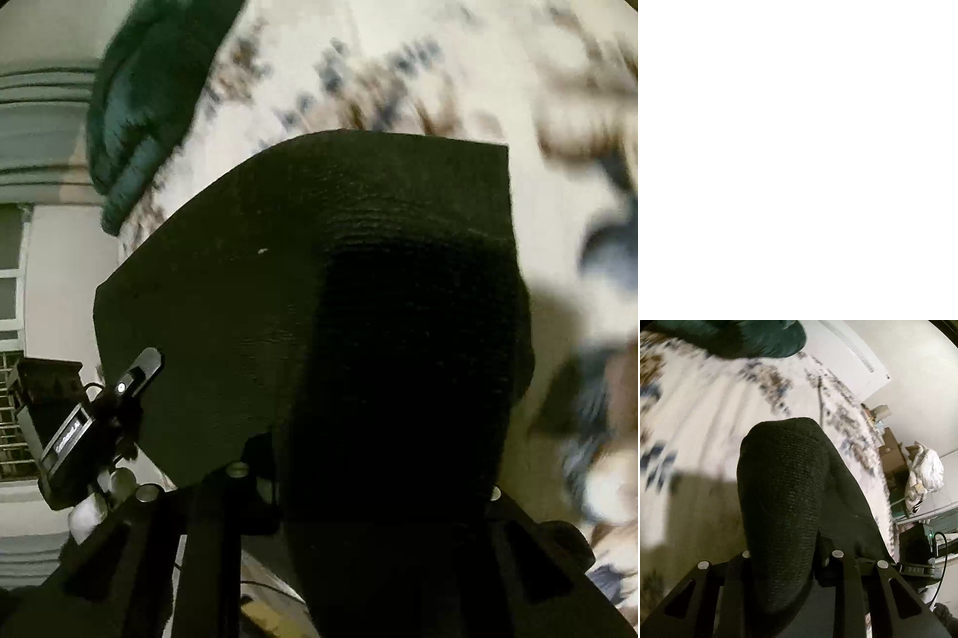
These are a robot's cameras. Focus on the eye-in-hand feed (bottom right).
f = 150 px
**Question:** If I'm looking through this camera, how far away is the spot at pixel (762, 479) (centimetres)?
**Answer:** 6.8 centimetres.

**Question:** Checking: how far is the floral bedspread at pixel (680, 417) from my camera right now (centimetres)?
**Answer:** 14.8 centimetres.

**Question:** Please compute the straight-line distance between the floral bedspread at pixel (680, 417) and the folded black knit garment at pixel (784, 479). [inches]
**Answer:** 7.9 inches.

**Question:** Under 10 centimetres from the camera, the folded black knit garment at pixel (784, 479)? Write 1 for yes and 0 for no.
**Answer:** 1

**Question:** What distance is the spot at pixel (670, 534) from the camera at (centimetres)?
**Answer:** 10.7 centimetres.

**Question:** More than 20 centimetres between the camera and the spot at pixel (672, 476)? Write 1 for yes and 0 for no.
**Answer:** 0

